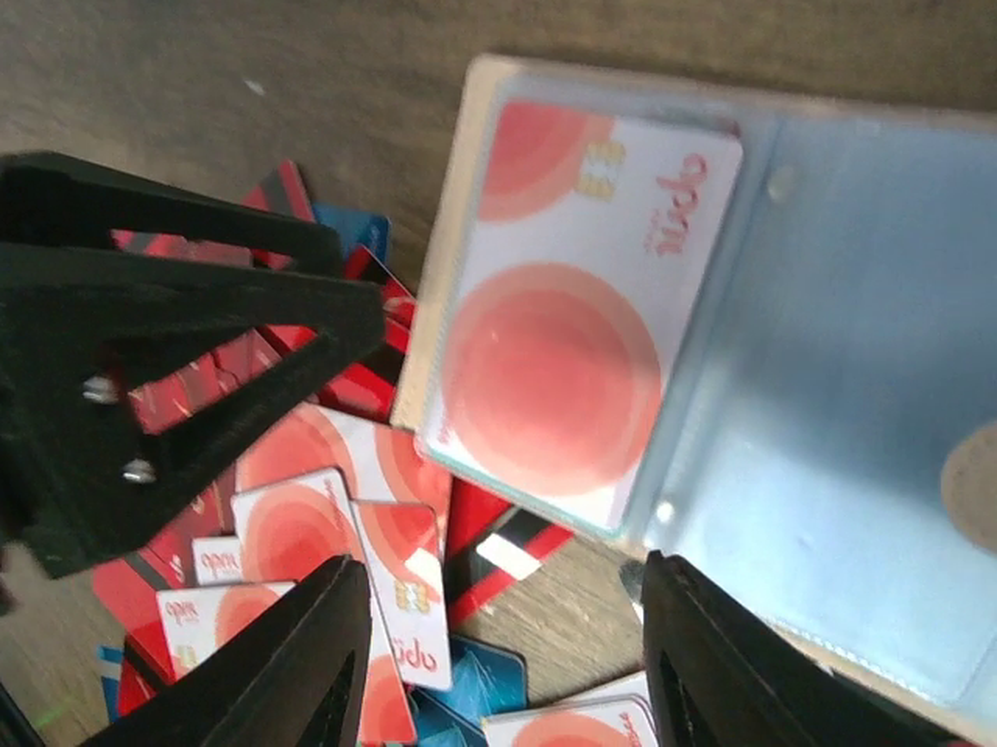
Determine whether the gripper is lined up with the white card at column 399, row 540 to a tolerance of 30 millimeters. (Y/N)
N

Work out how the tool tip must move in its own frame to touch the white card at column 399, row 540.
30 millimeters left, 47 millimeters down, 67 millimeters forward

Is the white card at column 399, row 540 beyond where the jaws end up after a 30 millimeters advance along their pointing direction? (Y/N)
Y

